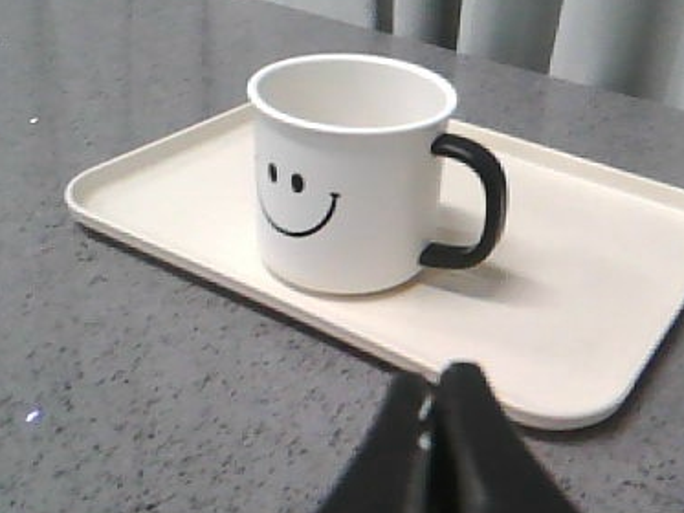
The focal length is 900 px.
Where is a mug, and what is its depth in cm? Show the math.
Position in the image: (349, 173)
Endpoints: (255, 180), (501, 165)
Span in the image = √((501 − 255)² + (180 − 165)²) = 246 px
Physical span ≈ 11.0 cm
Depth = focal length × physical span / span in the image = 900 × 11.0 / 246 = 40.2 cm
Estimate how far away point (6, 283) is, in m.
0.410
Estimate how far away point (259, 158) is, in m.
0.401
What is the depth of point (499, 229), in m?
0.399
